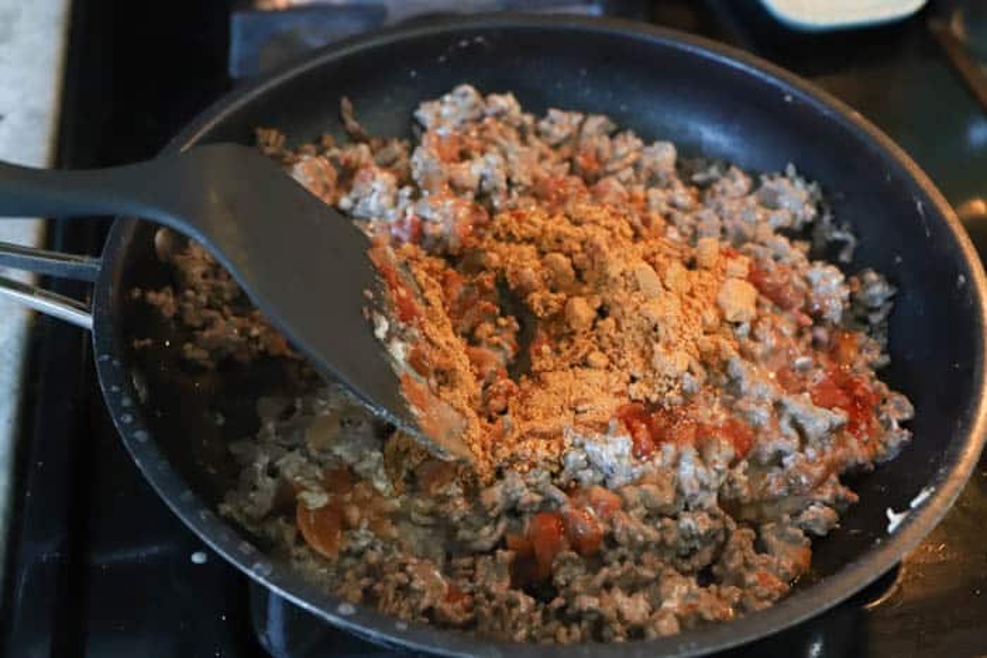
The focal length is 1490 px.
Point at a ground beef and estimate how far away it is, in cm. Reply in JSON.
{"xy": [614, 479], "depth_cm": 45.8}
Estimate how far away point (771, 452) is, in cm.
47.0
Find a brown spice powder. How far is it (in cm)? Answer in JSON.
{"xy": [580, 323], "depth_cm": 48.4}
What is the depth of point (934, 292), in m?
0.48
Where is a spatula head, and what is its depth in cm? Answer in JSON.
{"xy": [301, 274], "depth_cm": 42.8}
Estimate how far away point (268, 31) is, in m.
0.60
